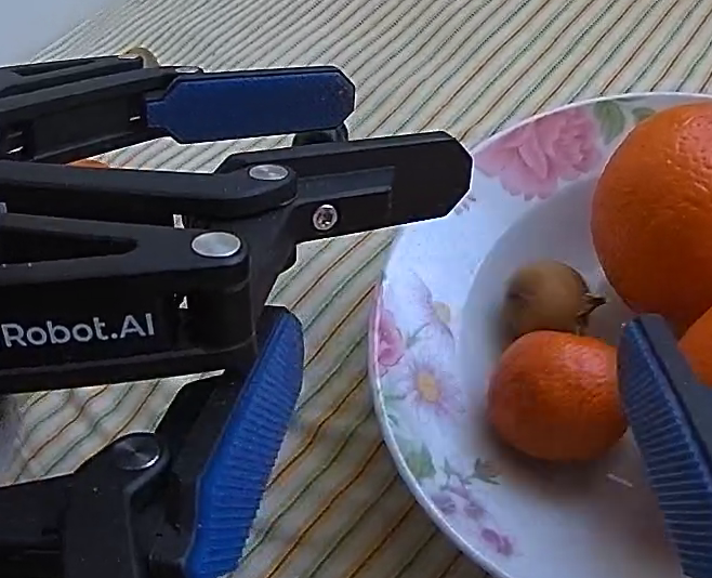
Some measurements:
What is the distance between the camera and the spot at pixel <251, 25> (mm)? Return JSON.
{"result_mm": 358}
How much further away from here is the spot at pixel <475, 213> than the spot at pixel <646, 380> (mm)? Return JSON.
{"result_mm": 109}
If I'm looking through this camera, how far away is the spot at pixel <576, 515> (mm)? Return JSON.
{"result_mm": 151}
